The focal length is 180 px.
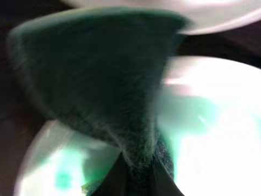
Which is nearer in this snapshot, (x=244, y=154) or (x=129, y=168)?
(x=129, y=168)

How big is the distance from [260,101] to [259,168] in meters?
0.048

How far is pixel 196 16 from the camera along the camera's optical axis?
0.100 meters

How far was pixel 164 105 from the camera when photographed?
114 millimetres

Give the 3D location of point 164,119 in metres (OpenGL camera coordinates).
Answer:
(0.022, -0.014, -0.115)

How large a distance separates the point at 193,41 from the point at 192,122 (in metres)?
0.052

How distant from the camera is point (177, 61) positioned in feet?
0.349

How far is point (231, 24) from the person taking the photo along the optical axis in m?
0.098

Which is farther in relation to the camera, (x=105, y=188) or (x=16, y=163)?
(x=16, y=163)

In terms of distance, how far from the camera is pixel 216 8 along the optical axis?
0.319 ft

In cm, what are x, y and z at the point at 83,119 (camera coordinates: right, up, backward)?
(-3.0, -1.3, -11.3)

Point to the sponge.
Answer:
[99, 82]

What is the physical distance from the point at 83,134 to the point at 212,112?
3.41 inches

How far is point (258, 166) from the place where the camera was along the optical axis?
0.387 feet

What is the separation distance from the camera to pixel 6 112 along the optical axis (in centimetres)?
10.9

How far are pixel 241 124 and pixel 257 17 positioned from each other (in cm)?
6.8

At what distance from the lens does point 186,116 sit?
0.116 metres
